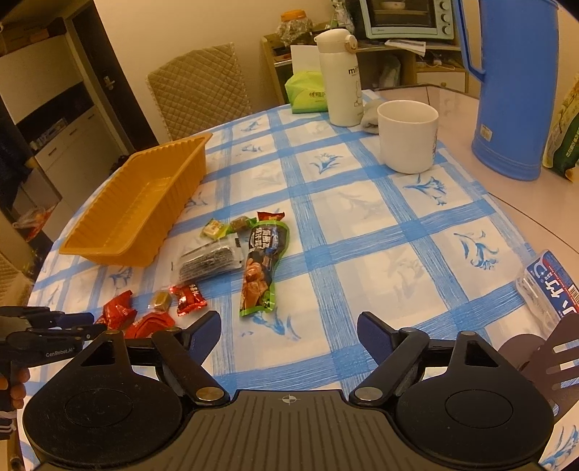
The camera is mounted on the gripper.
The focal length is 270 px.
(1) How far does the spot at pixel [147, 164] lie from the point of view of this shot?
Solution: 48.7cm
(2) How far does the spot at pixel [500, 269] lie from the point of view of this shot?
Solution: 21.7cm
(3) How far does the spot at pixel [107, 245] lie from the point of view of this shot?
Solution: 40.4cm
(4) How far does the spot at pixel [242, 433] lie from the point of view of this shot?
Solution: 4.5cm
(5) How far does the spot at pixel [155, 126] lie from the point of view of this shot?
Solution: 128.6cm
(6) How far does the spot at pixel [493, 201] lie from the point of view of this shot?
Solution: 27.3cm
